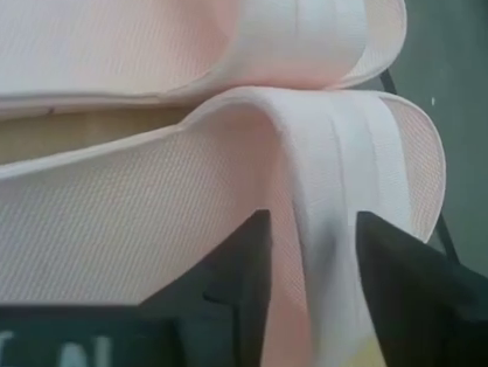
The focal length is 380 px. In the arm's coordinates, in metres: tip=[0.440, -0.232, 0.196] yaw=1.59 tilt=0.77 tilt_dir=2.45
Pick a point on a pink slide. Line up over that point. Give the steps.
Pink slide: pixel (133, 221)
Spot straight below the gripper: (308, 238)
Offset right in the picture ≈ -0.042 m
Offset up in the picture ≈ 0.005 m
Picture right, in the arm's axes = (cos(yaw), sin(yaw)) = (cos(1.59), sin(1.59)) = (-0.019, 1.000)
Picture up, in the arm's axes = (-sin(yaw), cos(yaw)) = (-1.000, -0.019)
Move = offset right * picture right + offset up * picture up = -0.042 * (-0.019, 1.000) + 0.005 * (-1.000, -0.019) = (-0.004, -0.042) m
Target = tip + move = (0.440, -0.232) + (-0.004, -0.042) = (0.436, -0.274) m
Length of the move = sqrt((-0.004)^2 + (-0.042)^2) = 0.042 m
Lined up already (within 0.02 m)? 0.042 >= 0.02, so no
